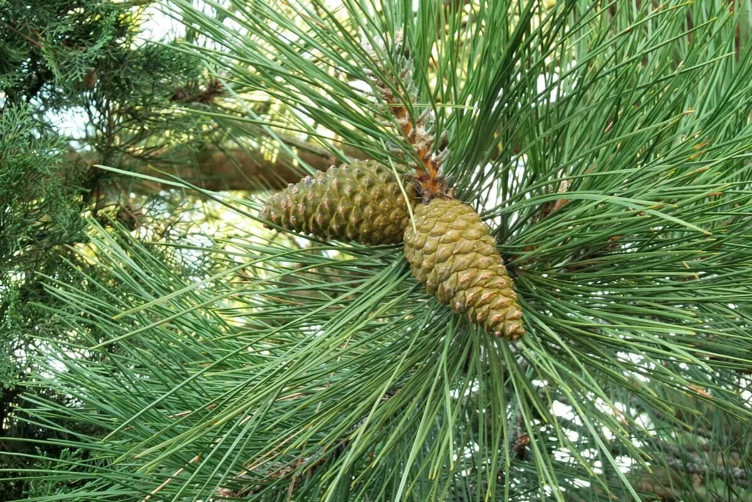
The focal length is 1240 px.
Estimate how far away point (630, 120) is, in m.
0.733
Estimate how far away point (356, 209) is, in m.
0.696
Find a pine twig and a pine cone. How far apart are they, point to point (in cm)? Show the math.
Pine twig: pixel (407, 122), depth ≈ 71.0 cm
Pine cone: pixel (344, 204), depth ≈ 69.7 cm
Gap across the image ≈ 5.9 cm
Depth gap = 71.0 - 69.7 = 1.3 cm
Total distance = sqrt(gap across the image^2 + depth gap^2) = sqrt(5.9^2 + 1.3^2) = 6.0 cm
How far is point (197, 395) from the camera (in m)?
0.795
